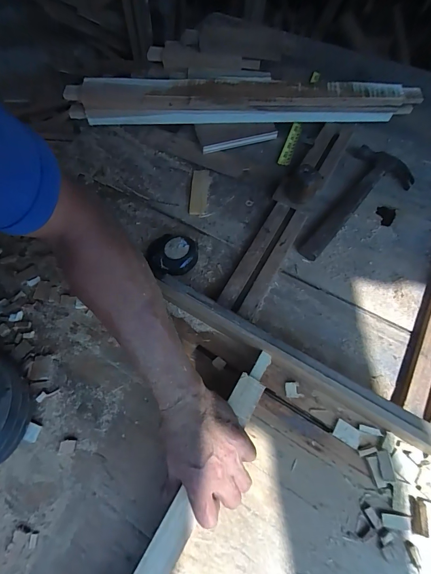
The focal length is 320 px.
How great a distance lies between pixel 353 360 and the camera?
47.3cm

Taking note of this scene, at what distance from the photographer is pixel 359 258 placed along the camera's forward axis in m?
0.53

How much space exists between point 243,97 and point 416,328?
19.66 inches

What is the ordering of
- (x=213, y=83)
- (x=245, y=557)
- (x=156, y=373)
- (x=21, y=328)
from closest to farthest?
(x=156, y=373)
(x=245, y=557)
(x=21, y=328)
(x=213, y=83)

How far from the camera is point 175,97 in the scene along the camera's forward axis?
0.58 meters

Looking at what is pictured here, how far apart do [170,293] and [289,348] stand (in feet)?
0.58

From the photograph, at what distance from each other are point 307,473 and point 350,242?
34.8cm

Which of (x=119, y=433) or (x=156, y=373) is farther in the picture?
(x=119, y=433)

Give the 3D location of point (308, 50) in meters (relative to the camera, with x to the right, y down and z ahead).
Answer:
(0.223, -0.572, 0.718)

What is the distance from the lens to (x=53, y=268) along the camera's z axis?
524 mm

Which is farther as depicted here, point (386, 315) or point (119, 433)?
point (386, 315)

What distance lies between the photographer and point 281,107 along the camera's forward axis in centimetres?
59.4

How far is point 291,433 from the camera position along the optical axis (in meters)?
0.44

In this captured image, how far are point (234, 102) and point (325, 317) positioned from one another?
0.44 meters

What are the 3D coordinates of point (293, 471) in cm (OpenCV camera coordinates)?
(9.5, 22.6, 42.5)

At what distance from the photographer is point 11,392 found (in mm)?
410

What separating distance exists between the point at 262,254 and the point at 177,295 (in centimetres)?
16.1

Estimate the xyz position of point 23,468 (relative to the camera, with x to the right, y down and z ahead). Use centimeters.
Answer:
(-24.8, 23.0, 41.9)

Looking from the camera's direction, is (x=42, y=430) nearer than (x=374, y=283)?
Yes

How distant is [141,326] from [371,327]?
0.35 m

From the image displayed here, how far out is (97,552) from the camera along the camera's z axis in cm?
38.9

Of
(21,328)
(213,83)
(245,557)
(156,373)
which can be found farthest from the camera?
(213,83)

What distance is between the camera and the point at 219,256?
0.53m
